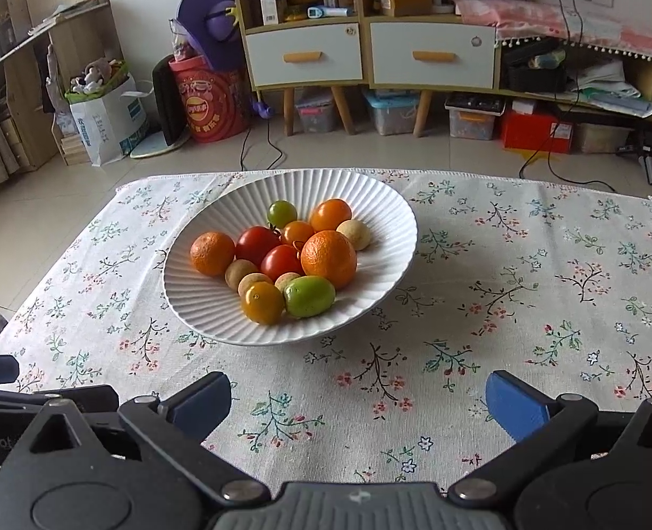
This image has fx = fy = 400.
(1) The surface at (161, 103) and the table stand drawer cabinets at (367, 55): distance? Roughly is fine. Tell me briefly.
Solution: 748 mm or so.
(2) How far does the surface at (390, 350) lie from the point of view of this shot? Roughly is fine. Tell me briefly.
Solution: It's about 273 mm away.
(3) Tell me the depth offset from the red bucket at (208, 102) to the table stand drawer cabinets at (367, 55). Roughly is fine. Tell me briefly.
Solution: Roughly -263 mm.
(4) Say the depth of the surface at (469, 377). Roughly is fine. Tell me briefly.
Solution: Roughly 245 mm.
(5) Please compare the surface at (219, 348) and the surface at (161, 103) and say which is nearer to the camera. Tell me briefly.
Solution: It looks like the surface at (219, 348) is nearer.
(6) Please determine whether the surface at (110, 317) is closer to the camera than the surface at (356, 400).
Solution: nope
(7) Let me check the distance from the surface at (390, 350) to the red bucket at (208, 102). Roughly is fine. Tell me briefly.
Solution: I'd say 1303 mm.
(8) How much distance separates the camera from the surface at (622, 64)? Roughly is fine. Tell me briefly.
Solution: Roughly 839 mm.
